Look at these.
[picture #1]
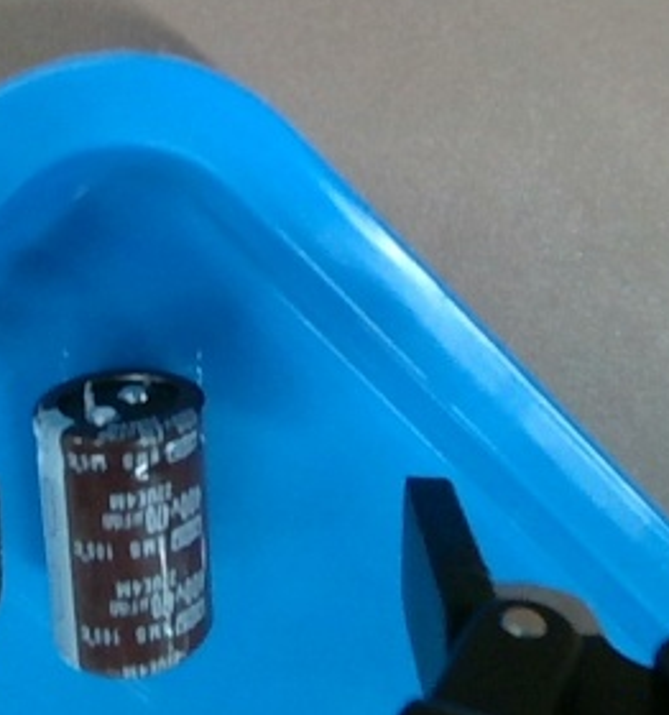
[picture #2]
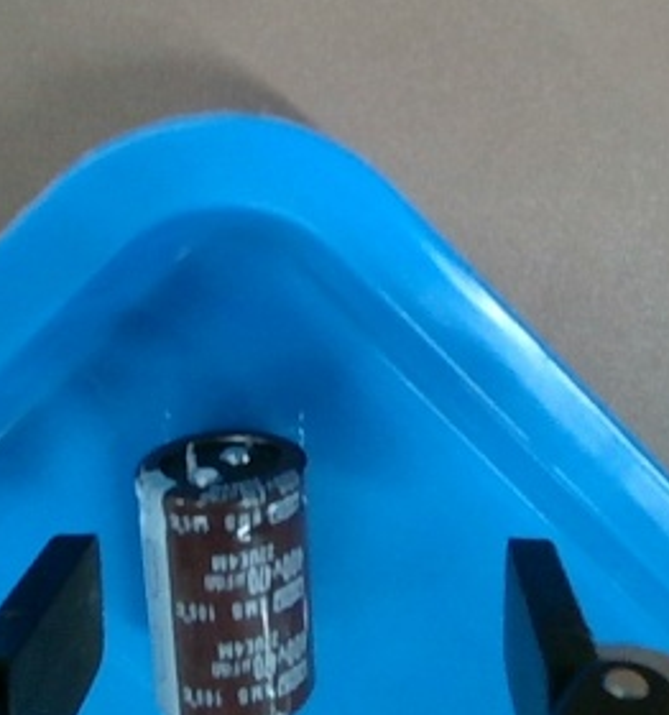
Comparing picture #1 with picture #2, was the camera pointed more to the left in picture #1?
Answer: no
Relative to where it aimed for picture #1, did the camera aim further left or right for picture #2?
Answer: left
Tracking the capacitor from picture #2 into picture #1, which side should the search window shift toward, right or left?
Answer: left
